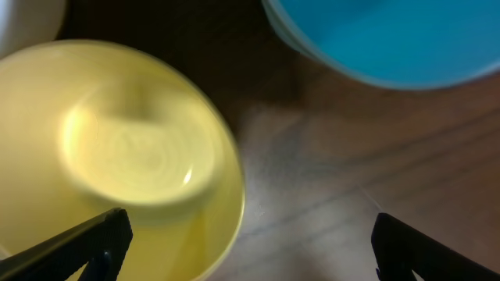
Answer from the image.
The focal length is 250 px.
On the wrist cam picture, the yellow bowl @ x=52, y=74 is away from where the fingers aim, vertically, by 5 cm up.
Only counting the approach direction, the yellow bowl @ x=52, y=74 is forward of the fingertip plane by 3 cm.
The yellow bowl @ x=52, y=74 is positioned to the gripper's left.
